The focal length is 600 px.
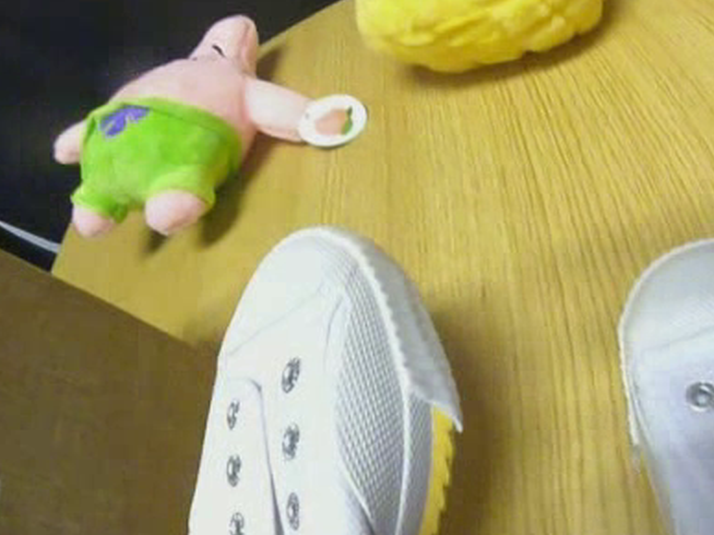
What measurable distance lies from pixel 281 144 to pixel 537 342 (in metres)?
0.29

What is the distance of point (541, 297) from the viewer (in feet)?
0.83

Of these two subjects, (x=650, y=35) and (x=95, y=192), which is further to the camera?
(x=95, y=192)

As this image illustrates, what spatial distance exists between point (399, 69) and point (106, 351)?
11.73 inches

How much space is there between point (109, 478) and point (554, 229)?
235 millimetres

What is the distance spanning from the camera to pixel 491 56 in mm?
325

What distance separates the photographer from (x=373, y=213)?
35.2cm

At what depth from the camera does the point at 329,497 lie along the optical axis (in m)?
0.12

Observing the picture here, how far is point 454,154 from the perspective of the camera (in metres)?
0.34

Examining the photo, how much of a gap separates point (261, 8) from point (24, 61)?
1.196ft

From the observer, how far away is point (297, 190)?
41.0 centimetres

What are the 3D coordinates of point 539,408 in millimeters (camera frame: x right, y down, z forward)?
(72, 62, 224)

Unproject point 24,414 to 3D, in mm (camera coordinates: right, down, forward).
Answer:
(-133, 61, 209)

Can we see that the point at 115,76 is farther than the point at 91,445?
Yes

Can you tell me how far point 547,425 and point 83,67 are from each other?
0.83 meters

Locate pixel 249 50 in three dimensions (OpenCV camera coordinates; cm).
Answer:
(-9.6, -23.3, 52.1)

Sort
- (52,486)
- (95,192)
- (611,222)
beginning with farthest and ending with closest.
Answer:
(95,192)
(611,222)
(52,486)

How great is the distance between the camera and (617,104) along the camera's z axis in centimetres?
28.3

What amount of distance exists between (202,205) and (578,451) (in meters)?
0.31

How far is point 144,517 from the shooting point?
0.23 meters

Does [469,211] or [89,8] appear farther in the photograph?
[89,8]

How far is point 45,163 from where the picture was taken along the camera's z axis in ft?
3.06

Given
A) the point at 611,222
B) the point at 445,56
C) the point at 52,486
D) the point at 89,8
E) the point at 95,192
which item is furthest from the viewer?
the point at 89,8
